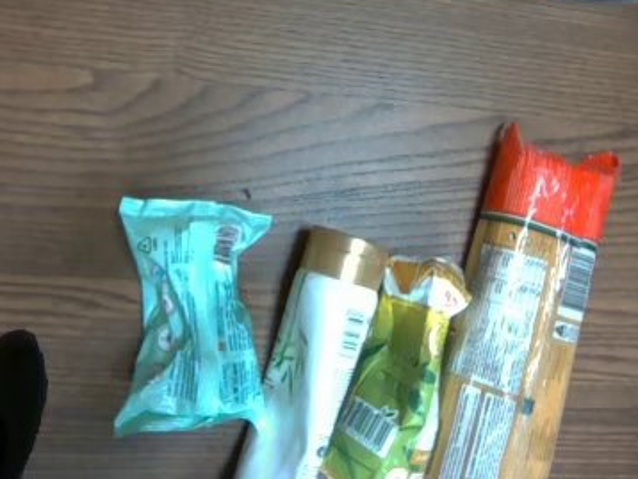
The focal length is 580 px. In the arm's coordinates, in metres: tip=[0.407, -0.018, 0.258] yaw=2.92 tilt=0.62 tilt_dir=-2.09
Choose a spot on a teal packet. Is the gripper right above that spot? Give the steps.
Teal packet: pixel (180, 230)
Spot straight below the gripper: (248, 272)
Error right in the picture ~ -0.039 m
Error up in the picture ~ 0.024 m
Picture right, in the arm's axes = (cos(yaw), sin(yaw)) = (cos(2.92), sin(2.92)) = (-0.976, 0.220)
Picture up, in the arm's axes = (-sin(yaw), cos(yaw)) = (-0.220, -0.976)
Move = error right * picture right + error up * picture up = -0.039 * (-0.976, 0.220) + 0.024 * (-0.220, -0.976) = (0.033, -0.032) m
New position = tip + move = (0.407, -0.018) + (0.033, -0.032) = (0.440, -0.050) m
Distance to move = sqrt(0.033**2 + (-0.032)**2) = 0.046 m
Lined up (within 0.02 m)? 0.046 >= 0.02, so no
